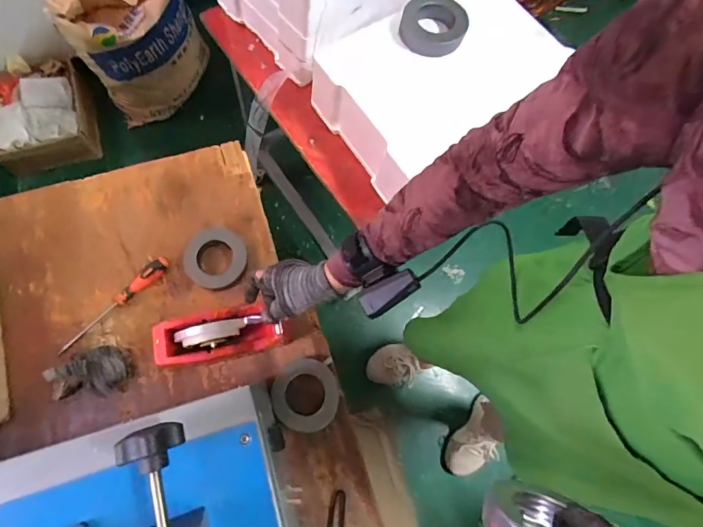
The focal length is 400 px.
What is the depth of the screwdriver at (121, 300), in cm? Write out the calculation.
Edges: (60, 348), (168, 264)
Real size parallel to the image plane ≈ 23.0 cm
Apparent size = √((168 - 60)² + (348 - 264)²) = 137 px
Distance from the camera = focal length · real size / apparent size = 400 · 23.0 / 137 = 67.2 cm
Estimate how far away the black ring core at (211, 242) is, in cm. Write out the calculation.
Edges: (182, 259), (247, 259)
Real size parallel to the image plane ≈ 11.4 cm
Apparent size = 247 - 182 = 65 px
Distance from the camera = focal length · real size / apparent size = 400 · 11.4 / 65 = 70.2 cm
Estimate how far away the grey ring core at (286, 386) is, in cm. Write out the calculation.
Edges: (305, 358), (305, 433)
Real size parallel to the image plane ≈ 11.8 cm
Apparent size = 433 - 358 = 75 px
Distance from the camera = focal length · real size / apparent size = 400 · 11.8 / 75 = 62.9 cm
